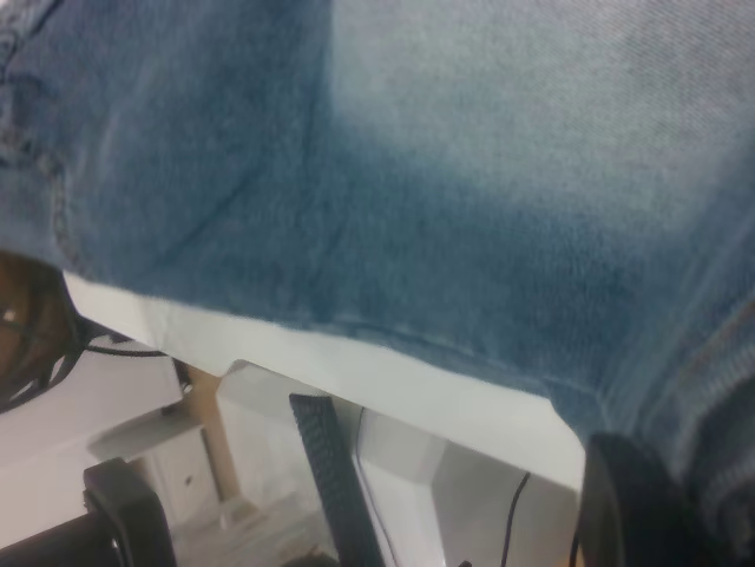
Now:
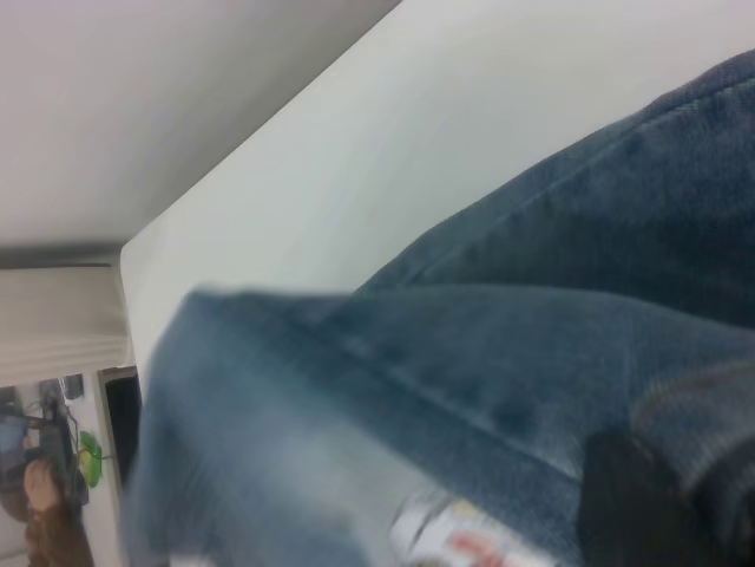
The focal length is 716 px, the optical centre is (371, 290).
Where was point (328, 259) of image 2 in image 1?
out of view
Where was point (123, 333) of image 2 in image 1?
out of view
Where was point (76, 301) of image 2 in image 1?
out of view
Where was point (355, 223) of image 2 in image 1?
out of view
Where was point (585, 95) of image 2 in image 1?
out of view
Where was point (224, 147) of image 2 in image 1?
out of view
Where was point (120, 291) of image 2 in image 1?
out of view
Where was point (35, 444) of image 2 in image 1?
out of view
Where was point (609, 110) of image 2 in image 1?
out of view
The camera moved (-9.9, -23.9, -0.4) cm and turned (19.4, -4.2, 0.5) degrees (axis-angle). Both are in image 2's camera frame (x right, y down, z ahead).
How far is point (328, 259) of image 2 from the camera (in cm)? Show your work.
In image 1: out of view, so can't triangulate
Estimated depth ≈ 45.9 cm
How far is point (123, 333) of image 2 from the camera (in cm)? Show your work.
In image 1: out of view, so can't triangulate
Estimated depth ≈ 95.0 cm
